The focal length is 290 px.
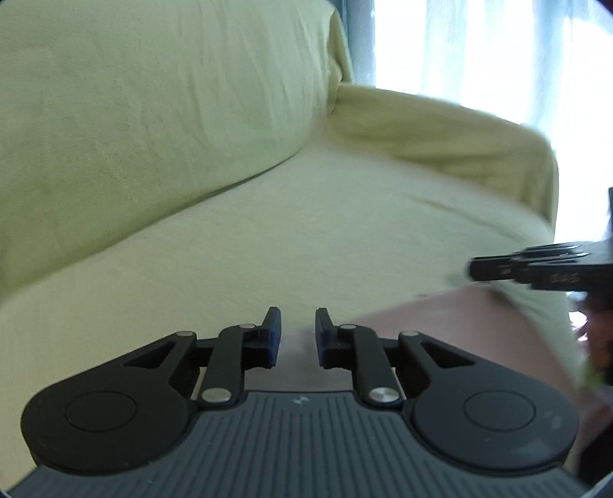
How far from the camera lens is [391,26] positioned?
0.591m

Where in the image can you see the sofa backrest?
[153, 115]

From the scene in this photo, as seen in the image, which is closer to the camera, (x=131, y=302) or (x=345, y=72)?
(x=131, y=302)

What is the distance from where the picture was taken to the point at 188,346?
0.084 metres

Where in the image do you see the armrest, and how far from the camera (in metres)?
[441,130], 0.569 metres

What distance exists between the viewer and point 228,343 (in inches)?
3.44

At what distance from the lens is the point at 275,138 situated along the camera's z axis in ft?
1.567

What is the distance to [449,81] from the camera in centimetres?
60.2

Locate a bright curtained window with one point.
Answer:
(479, 46)

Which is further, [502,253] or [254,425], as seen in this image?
[502,253]

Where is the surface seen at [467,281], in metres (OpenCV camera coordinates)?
(0.172, 0.031, 0.263)

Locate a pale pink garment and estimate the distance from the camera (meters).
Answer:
(441,326), 0.200 meters

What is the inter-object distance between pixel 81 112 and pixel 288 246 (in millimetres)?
252

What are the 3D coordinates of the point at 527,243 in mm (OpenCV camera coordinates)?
(348, -12, 344)

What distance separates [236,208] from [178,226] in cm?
8.0

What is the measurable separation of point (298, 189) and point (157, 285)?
0.262 metres

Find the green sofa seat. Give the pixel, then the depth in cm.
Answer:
(307, 230), 32.8 cm

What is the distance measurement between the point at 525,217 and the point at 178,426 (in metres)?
0.611

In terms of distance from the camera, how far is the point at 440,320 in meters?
0.206

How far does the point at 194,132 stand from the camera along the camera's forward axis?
0.319 meters

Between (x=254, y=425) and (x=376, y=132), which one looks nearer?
(x=254, y=425)

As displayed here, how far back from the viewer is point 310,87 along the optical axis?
54.8 cm
